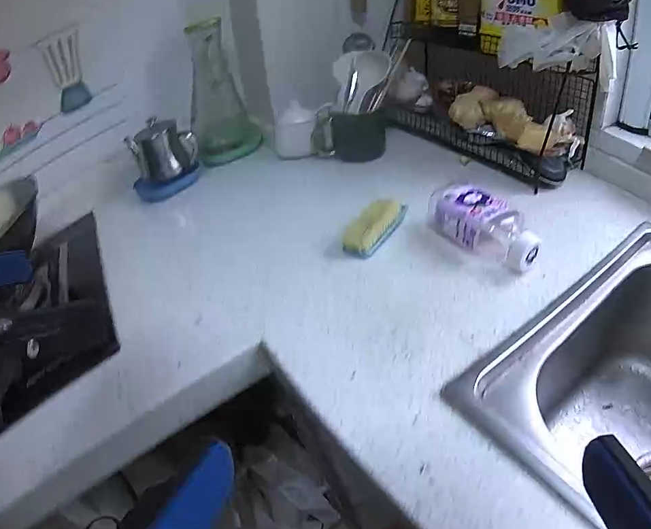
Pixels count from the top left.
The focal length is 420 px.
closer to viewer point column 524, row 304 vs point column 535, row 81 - point column 524, row 304
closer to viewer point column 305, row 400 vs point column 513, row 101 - point column 305, row 400
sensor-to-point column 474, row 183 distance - 21.7 inches
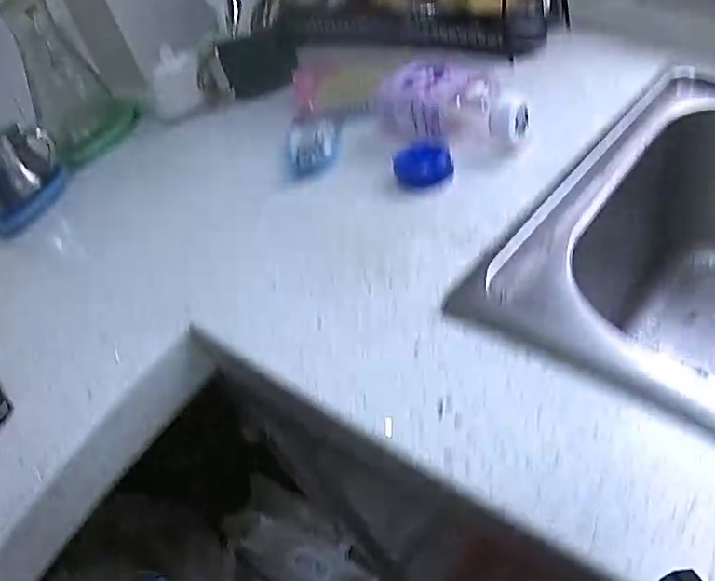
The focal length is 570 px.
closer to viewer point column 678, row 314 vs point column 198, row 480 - point column 678, row 314
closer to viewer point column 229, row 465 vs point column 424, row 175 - point column 424, row 175
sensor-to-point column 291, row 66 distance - 25.1 inches
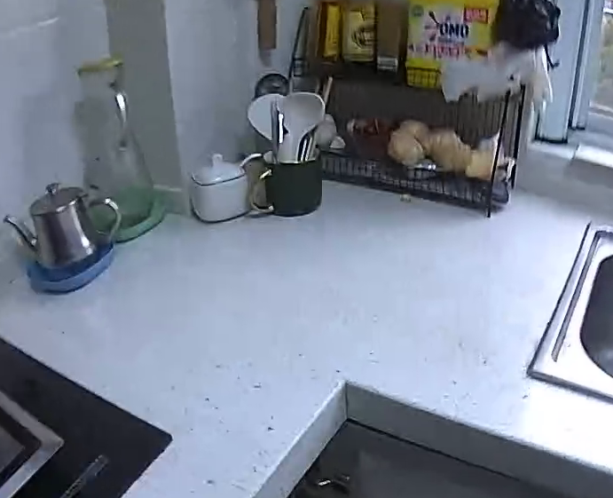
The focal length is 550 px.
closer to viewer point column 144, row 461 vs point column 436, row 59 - point column 144, row 461
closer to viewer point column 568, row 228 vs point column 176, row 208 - point column 568, row 228
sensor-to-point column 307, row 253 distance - 27.8 inches
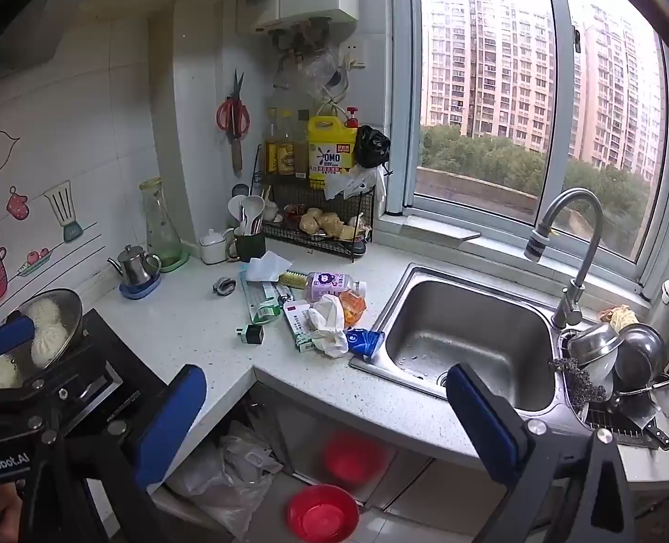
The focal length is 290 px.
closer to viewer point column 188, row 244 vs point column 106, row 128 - point column 106, row 128
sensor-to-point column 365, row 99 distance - 27.5 inches
